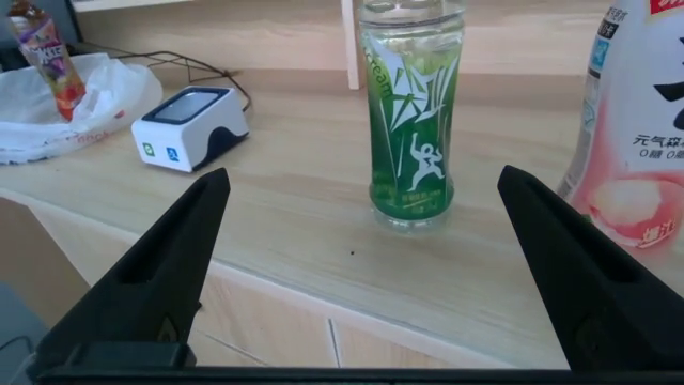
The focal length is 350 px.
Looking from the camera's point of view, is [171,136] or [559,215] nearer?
[559,215]

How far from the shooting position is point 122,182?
1.441 ft

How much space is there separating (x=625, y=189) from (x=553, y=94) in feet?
1.13

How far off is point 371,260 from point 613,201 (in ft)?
0.53

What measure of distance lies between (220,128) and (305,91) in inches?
8.33

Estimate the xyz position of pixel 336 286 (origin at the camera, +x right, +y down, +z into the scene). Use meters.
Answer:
(-0.002, 0.072, 0.262)

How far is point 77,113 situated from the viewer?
59.4 cm

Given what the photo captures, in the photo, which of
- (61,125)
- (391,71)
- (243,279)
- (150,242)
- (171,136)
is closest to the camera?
(150,242)

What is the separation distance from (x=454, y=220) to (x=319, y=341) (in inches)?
5.93

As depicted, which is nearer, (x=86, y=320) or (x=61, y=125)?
(x=86, y=320)

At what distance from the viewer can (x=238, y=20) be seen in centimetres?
73.7

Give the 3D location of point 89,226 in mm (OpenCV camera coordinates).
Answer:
(-278, 39, 384)

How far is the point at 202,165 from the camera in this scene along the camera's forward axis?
431 mm

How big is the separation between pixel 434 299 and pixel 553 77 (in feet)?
1.42

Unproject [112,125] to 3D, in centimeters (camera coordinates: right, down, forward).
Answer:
(-36.2, -10.4, 55.2)

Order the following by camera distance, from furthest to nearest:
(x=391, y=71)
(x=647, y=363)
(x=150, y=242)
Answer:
(x=391, y=71), (x=150, y=242), (x=647, y=363)

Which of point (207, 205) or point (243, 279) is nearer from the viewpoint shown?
point (207, 205)

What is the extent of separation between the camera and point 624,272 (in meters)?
0.07

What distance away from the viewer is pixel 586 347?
0.247 feet

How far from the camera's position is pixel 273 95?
24.07 inches

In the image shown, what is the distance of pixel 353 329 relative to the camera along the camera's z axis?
0.803 feet

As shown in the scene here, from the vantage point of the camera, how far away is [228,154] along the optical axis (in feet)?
1.50

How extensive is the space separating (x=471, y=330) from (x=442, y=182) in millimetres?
103
